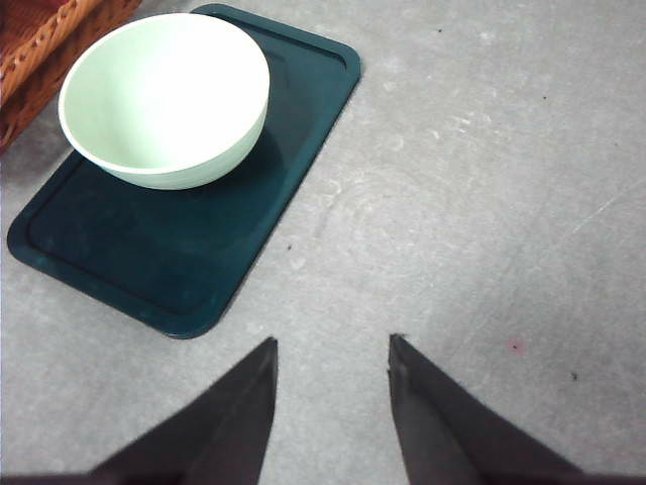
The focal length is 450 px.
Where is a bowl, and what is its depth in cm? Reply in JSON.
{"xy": [163, 103], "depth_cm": 34.2}
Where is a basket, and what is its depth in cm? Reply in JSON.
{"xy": [43, 37], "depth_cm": 30.3}
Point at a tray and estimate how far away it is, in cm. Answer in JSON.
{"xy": [165, 257], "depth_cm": 30.9}
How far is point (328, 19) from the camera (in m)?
0.405
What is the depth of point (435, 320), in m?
0.293
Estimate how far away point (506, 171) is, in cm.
33.9
